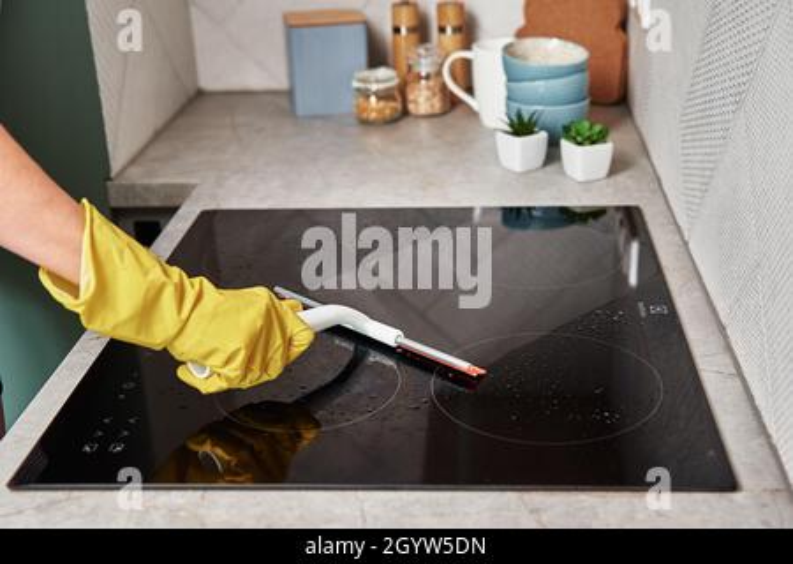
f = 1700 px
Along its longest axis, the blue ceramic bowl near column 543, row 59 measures 0.11 m.
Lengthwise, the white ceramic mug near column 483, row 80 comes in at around 0.12 m.
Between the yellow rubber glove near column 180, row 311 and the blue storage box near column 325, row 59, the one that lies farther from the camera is the blue storage box.
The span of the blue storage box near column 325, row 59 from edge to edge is 0.11 m.
